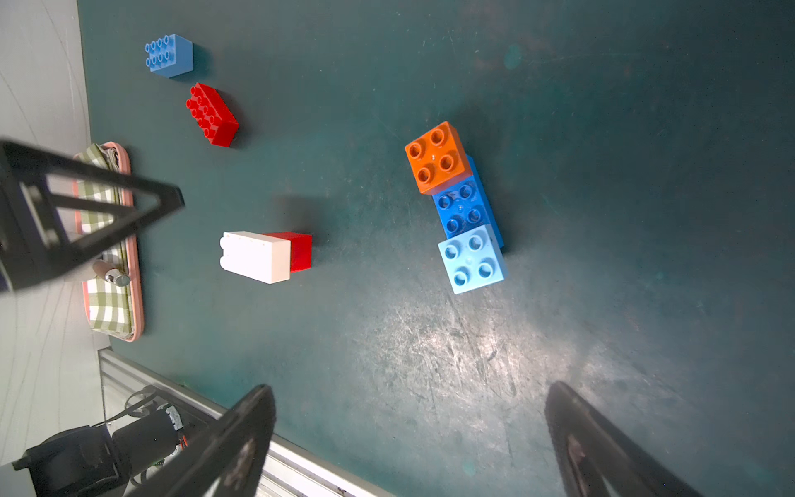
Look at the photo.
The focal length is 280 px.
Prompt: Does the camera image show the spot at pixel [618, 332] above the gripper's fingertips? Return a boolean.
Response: True

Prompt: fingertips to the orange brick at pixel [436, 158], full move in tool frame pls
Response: Right by 2.2 cm, up by 5.5 cm and forward by 11.8 cm

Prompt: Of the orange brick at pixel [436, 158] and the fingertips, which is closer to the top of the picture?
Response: The orange brick at pixel [436, 158]

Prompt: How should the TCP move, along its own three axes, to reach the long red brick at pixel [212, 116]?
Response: Left by 21.3 cm, up by 6.9 cm and forward by 27.4 cm

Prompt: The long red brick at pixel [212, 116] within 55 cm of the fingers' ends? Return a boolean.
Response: True

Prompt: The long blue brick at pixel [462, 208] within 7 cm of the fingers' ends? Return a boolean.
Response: False

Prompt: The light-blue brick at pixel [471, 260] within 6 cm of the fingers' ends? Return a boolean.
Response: False

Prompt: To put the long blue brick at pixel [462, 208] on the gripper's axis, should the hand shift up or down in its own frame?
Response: Up

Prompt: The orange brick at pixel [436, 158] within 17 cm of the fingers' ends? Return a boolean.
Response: True

